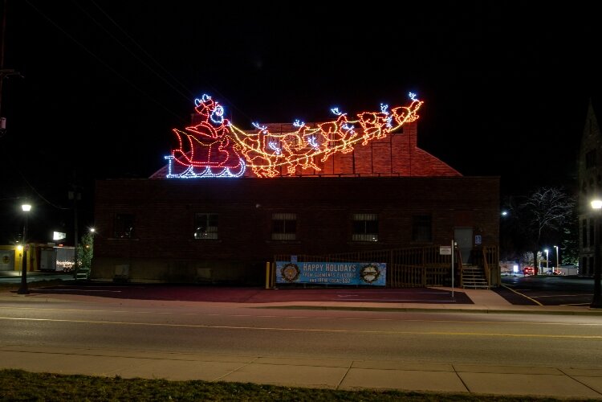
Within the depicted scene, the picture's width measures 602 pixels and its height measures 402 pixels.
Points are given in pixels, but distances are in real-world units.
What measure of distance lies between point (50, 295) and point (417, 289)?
55.6ft

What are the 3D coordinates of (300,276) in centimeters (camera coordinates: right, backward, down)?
(-2, -2906, 375)

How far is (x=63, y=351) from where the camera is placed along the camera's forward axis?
11.2 m

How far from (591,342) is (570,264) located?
199 feet

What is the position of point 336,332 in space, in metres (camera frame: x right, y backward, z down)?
(0.88, -14.48, 3.23)

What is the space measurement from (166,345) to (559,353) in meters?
7.89

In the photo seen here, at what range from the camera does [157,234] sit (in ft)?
113

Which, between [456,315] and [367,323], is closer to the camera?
[367,323]

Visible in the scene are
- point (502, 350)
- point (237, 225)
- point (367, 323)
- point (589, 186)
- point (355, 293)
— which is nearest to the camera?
point (502, 350)

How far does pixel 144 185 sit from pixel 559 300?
23290 millimetres

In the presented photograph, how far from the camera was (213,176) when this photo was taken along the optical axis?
34.6 m

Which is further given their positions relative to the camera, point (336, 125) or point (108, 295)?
point (336, 125)

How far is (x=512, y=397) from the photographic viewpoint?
24.7ft

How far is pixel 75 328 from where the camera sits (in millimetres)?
14969

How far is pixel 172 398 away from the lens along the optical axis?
7.26 meters

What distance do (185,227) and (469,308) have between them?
18388 millimetres

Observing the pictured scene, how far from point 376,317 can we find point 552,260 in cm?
6828

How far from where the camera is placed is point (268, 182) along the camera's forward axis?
33.7m

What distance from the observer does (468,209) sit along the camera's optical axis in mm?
31359

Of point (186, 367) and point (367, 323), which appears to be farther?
point (367, 323)

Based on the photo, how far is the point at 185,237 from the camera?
34.2m

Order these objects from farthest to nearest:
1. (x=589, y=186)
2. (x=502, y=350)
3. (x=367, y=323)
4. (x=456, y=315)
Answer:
(x=589, y=186) > (x=456, y=315) > (x=367, y=323) > (x=502, y=350)

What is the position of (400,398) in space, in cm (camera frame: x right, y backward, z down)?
(124, -735, 247)
